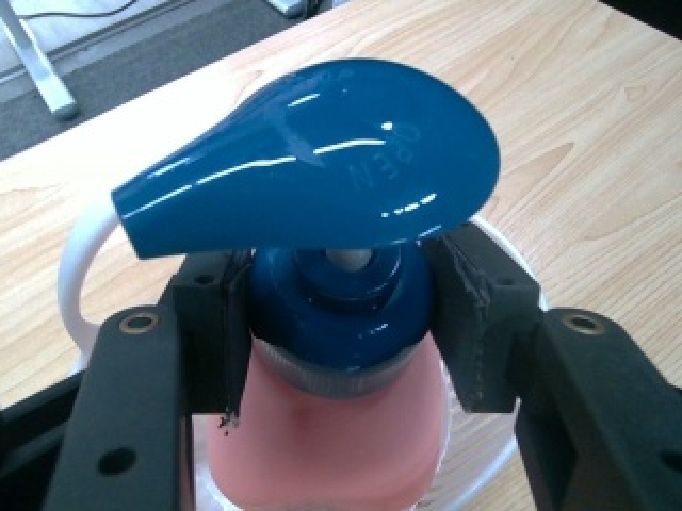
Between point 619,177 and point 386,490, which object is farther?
point 619,177

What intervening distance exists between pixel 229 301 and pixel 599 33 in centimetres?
40.5

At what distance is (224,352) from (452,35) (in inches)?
14.17

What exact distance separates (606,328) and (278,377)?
6.1 cm

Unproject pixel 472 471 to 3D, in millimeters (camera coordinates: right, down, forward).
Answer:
(55, 92, 199)

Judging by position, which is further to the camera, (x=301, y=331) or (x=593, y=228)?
(x=593, y=228)

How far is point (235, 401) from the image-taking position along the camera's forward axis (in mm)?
88

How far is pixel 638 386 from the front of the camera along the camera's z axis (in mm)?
64

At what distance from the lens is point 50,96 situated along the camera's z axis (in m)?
1.207

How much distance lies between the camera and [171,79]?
1.304m

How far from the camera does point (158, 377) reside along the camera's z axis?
0.062 m

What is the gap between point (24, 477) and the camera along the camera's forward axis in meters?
0.059

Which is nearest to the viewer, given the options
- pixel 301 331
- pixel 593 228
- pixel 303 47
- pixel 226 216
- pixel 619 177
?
pixel 226 216

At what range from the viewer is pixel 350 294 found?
0.085 metres

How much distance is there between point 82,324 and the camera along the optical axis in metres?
0.099

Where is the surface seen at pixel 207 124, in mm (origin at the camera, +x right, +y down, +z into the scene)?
(-91, -89, 309)

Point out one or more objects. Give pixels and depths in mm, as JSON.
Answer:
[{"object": "pink pump bottle", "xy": [325, 448], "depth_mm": 98}]
